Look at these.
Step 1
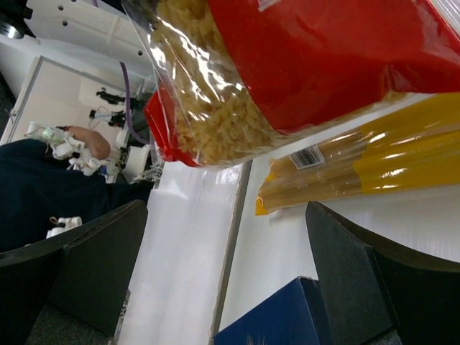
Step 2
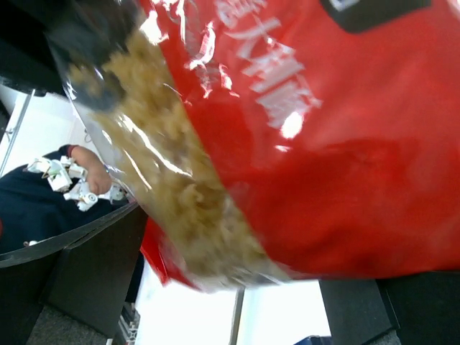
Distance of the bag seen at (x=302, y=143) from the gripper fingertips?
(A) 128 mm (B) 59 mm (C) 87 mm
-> C
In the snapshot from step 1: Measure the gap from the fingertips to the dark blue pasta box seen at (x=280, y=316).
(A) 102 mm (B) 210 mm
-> A
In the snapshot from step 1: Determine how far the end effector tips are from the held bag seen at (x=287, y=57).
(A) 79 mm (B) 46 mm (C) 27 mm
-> A
